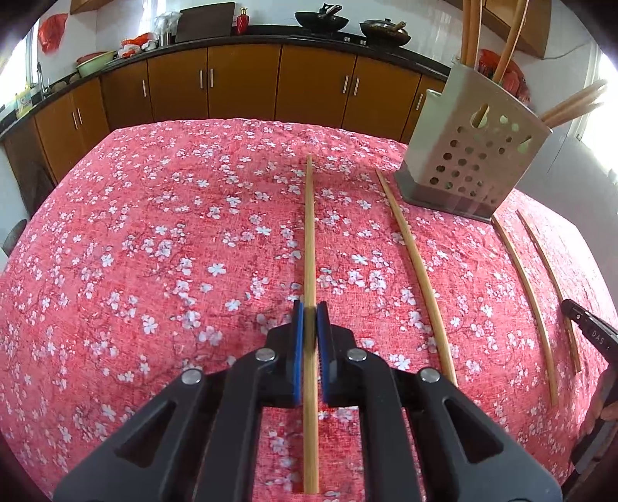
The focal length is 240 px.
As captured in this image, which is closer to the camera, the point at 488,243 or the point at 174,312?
the point at 174,312

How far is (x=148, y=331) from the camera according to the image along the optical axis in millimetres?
108

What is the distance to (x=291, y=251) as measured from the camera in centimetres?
15.8

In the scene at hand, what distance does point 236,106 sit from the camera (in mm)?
1085

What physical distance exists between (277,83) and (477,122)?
1195mm

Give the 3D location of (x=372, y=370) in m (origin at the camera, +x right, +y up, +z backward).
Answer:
(0.020, -0.036, -0.064)

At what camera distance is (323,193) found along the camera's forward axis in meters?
0.203

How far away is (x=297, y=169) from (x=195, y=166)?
104 mm

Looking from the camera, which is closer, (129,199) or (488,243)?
(129,199)

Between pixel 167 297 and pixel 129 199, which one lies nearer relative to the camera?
pixel 167 297

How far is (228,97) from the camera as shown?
3.384 feet

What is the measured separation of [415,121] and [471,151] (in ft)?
4.324

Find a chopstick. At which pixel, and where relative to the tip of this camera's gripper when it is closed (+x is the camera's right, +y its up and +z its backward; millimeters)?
(309, 239), offset (2, 43, -32)

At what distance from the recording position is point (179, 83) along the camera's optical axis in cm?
90.4

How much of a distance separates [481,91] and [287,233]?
0.192 m

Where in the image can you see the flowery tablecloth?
[154,251]

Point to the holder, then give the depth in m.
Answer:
[471,162], 0.170 m

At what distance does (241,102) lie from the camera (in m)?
1.065

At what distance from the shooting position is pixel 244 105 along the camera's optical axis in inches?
42.67

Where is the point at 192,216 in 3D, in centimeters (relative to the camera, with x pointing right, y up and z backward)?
(-8.8, 2.8, -16.6)
